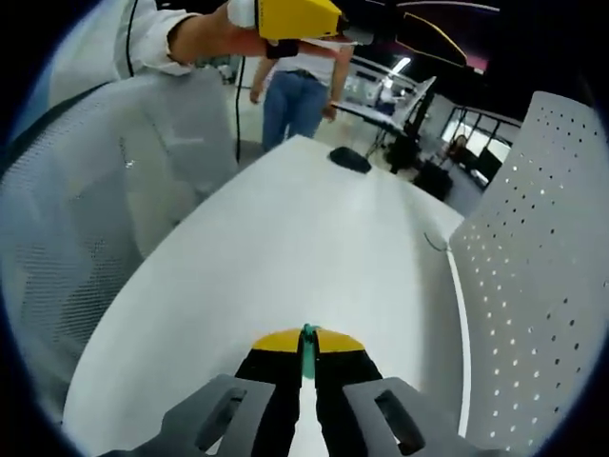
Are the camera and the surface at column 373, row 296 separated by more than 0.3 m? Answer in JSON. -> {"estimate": false}
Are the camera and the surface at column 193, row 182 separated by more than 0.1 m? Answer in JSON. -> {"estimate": true}
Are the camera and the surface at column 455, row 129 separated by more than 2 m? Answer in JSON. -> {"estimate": true}
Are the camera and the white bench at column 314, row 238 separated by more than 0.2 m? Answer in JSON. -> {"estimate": true}
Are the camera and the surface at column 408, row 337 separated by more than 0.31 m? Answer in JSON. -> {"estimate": false}
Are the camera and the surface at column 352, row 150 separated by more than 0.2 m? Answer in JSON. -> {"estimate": true}
